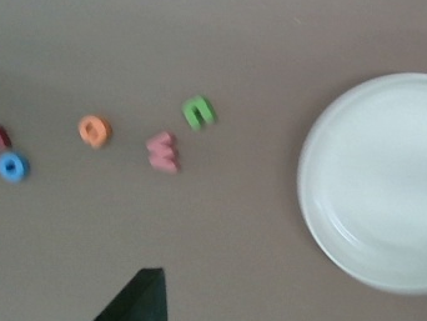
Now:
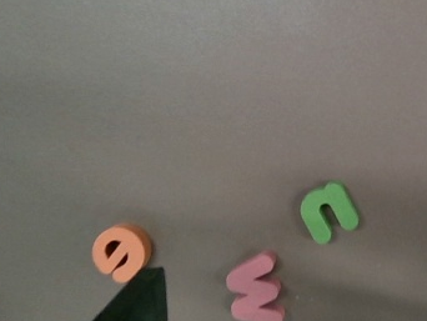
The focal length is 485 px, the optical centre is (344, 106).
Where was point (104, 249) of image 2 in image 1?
[84, 126]
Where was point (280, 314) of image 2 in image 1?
[175, 166]
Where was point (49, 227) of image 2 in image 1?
[56, 117]
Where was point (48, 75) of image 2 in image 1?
[53, 36]
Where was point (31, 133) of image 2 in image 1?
[45, 67]
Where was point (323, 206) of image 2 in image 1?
[196, 109]
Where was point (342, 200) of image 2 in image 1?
[203, 105]
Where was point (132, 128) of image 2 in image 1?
[97, 65]
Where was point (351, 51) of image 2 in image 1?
[209, 28]
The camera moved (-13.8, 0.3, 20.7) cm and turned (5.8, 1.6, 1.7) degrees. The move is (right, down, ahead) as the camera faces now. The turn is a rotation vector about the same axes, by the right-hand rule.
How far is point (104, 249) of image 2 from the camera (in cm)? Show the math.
In image 1: (84, 126)
Lens distortion: small
Corrected for the turn = (84, 126) rotated by (-5.8, -1.6, -1.7) degrees = (65, 184)
Disparity in y = 184 - 249 = -65 px
Pixels from centre = 184 - 106 = 78 px
Depth = (focal length · move down - pixels from centre · move ahead) / disparity = (485 · 0.3 - 78 · 20.7) / (-65) = (145.5 - 1614.6) / (-65) = -1469.1 / (-65) = 22.6 cm
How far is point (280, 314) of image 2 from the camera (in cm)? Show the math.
In image 1: (175, 166)
Lens distortion: small
Corrected for the turn = (175, 166) rotated by (-5.8, -1.6, -1.7) degrees = (159, 223)
Disparity in x = 159 - 280 = -121 px
Pixels from centre = 159 - 344 = -185 px
Depth = (focal length · move right - pixels from centre · move ahead) / disparity = (485 · (-13.8) - (-185) · 20.7) / (-121) = (-6693 - (-3829.5)) / (-121) = -2863.5 / (-121) = 23.7 cm
